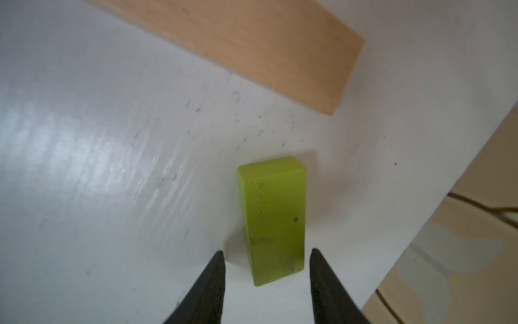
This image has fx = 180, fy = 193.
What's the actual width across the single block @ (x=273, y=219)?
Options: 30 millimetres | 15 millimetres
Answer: 30 millimetres
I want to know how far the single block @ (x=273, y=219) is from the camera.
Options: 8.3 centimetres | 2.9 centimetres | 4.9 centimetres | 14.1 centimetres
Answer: 8.3 centimetres
